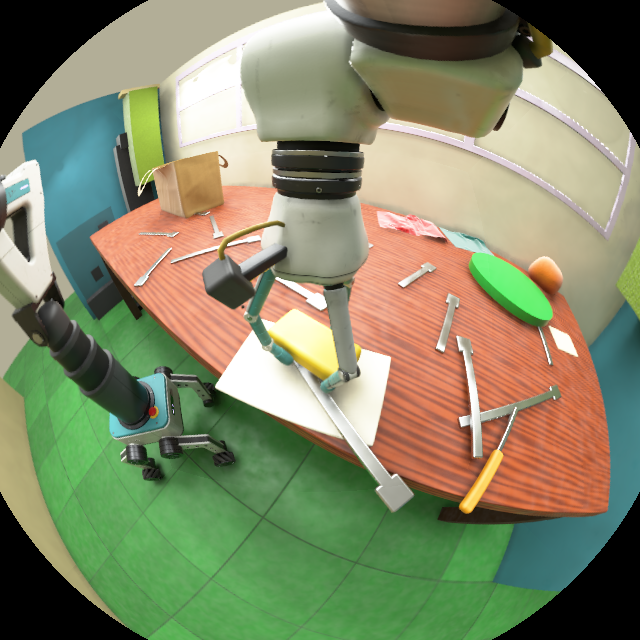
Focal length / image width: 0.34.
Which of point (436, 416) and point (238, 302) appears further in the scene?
point (436, 416)

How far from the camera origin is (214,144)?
102.3cm

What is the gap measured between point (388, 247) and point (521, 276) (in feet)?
1.654

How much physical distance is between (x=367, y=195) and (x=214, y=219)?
2.193 feet

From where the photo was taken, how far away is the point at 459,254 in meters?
0.605

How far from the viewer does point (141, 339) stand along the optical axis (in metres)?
1.215

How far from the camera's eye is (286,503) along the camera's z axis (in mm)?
690

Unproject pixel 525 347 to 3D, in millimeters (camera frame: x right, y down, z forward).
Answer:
(468, 63, 340)

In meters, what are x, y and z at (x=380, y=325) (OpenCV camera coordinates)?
(0.104, 0.009, 0.368)

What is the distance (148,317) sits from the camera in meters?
1.364

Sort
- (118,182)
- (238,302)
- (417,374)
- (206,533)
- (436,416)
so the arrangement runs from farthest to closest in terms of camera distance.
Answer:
1. (118,182)
2. (206,533)
3. (417,374)
4. (436,416)
5. (238,302)

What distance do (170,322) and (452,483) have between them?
51.9 centimetres

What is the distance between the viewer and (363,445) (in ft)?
0.717

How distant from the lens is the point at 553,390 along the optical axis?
0.251 m

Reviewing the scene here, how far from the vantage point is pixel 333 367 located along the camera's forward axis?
0.820 feet

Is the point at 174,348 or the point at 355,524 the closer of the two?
the point at 355,524

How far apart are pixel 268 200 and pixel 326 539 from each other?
1.487 metres

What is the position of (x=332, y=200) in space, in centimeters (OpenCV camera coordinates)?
(0.7, -7.0, 11.6)

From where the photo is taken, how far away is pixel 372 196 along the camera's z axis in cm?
87.0

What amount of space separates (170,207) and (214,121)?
76.2cm

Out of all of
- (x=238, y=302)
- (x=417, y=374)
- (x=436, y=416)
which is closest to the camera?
(x=238, y=302)

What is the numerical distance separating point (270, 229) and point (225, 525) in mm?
1100

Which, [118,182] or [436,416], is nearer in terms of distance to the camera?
[436,416]
